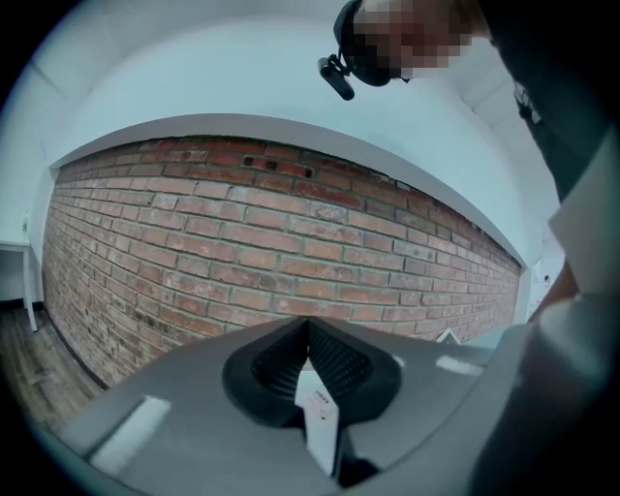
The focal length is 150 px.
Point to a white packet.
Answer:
(317, 417)

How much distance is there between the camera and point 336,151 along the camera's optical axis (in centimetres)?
37.0

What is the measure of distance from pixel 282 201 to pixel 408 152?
0.393 m

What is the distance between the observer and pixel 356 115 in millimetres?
308

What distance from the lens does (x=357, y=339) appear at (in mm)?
64

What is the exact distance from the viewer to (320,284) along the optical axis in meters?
0.407

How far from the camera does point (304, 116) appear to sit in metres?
0.284

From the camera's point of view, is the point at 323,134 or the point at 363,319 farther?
the point at 363,319

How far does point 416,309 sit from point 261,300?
0.550m

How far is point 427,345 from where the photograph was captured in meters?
0.048

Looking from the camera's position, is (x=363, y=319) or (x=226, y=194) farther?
(x=363, y=319)

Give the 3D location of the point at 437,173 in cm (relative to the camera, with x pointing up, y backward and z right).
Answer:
(22.9, -34.5, 40.3)

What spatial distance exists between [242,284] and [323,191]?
1.168 feet

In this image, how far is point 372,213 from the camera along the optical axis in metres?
0.447

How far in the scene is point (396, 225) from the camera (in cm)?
46.0

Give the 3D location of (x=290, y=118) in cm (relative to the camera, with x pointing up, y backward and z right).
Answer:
(30.1, -27.8, -4.5)

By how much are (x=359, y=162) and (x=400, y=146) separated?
0.417ft

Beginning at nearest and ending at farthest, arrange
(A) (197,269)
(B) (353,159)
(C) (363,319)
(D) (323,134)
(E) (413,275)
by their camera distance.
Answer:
(D) (323,134) → (A) (197,269) → (B) (353,159) → (C) (363,319) → (E) (413,275)
